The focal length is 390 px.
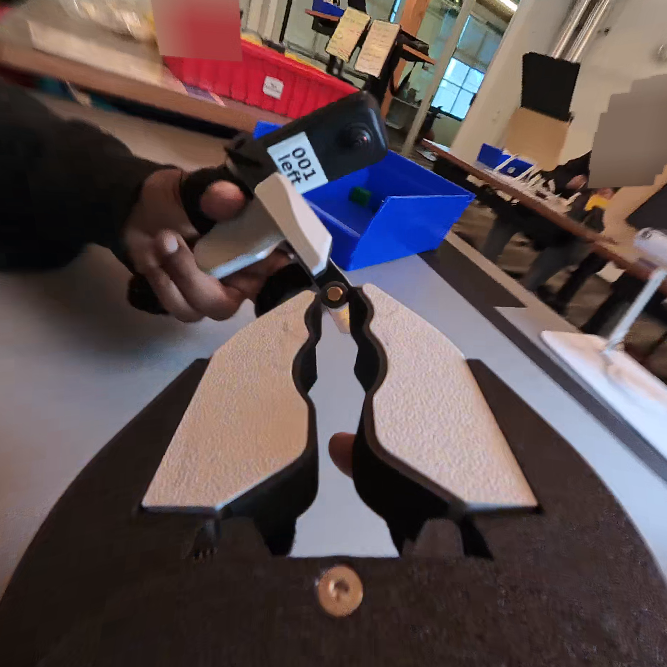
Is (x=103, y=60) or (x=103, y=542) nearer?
(x=103, y=542)

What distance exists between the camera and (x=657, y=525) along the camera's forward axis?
0.990 feet

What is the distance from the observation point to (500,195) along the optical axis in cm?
197.9

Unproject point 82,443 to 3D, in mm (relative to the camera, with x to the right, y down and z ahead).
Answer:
(-125, 54, 198)

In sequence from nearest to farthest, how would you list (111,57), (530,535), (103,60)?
(530,535) → (103,60) → (111,57)

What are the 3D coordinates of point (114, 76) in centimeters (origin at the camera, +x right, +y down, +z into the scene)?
(-34.9, -41.4, 61.0)

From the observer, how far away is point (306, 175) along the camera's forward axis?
0.27 meters

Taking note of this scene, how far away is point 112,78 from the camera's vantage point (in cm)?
61.0

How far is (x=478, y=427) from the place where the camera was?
0.08 meters

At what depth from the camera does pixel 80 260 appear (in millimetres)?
308

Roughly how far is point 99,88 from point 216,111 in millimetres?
182

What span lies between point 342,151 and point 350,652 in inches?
10.44

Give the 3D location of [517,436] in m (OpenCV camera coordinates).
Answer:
(0.036, 0.020, 0.075)

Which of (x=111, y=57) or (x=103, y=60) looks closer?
(x=103, y=60)

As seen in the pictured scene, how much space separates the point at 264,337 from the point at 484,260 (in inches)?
27.21

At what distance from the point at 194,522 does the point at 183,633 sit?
17 mm

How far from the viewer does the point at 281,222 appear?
155mm

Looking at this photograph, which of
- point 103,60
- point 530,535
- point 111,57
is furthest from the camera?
point 111,57

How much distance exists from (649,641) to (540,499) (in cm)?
2.0

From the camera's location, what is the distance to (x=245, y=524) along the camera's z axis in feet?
0.20

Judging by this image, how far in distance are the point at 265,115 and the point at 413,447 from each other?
0.87 metres

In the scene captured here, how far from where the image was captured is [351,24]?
8.795 ft
